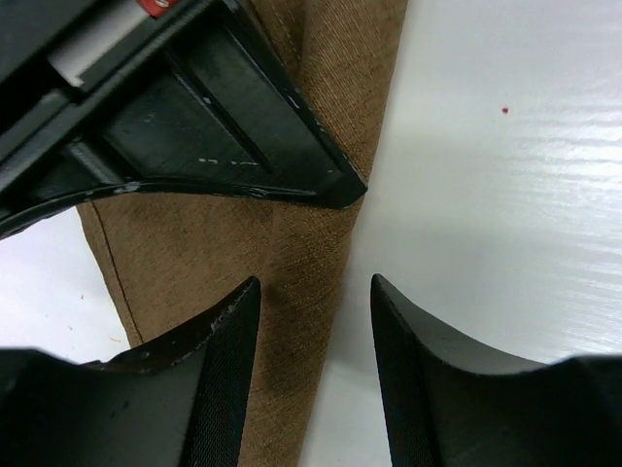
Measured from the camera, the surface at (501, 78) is 5 inches away.
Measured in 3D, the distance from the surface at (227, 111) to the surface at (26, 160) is 2 inches.
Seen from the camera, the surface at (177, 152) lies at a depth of 5 inches.
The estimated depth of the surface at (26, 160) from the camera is 4 inches.
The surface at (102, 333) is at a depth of 10 inches.
